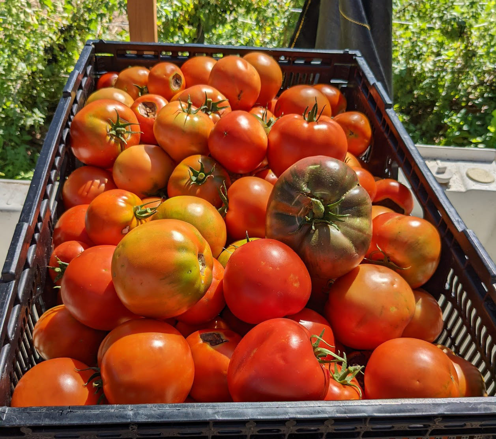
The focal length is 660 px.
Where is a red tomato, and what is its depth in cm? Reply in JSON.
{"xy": [277, 365], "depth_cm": 49.8}
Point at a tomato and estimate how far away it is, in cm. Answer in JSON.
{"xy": [320, 215], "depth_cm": 58.0}
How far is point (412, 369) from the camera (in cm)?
53.5
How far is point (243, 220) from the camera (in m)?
0.675
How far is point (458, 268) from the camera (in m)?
0.625
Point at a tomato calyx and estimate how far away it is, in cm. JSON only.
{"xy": [322, 213], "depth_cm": 57.8}
